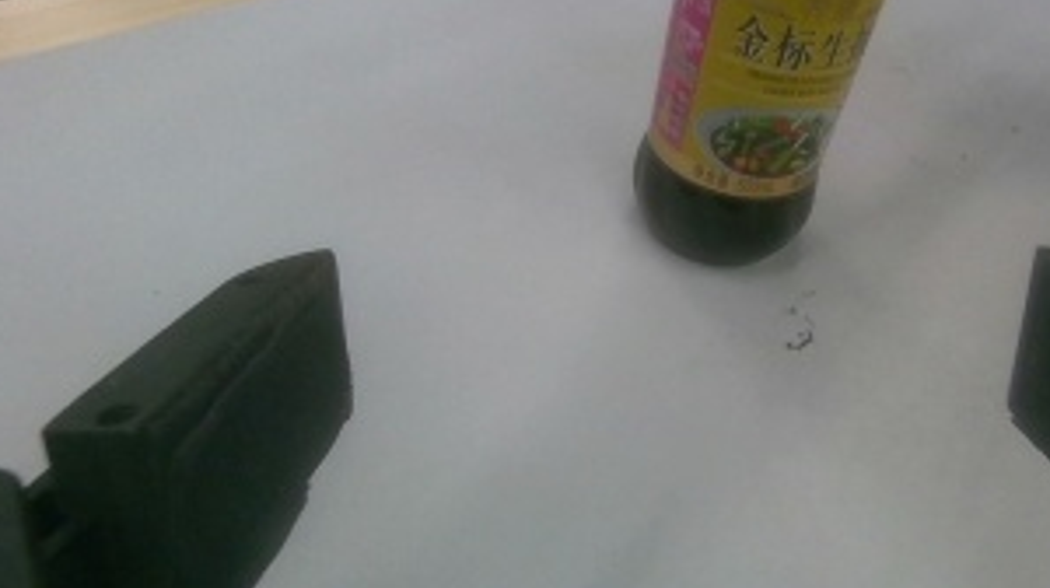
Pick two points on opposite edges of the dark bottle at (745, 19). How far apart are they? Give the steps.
True size ≈ 5.4 cm
Endpoints: (677, 2), (860, 48)
Size in the image = √((860 − 677)² + (48 − 2)²) = 189 px
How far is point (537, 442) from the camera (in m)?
0.21
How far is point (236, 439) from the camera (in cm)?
6.9
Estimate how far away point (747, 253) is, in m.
0.26
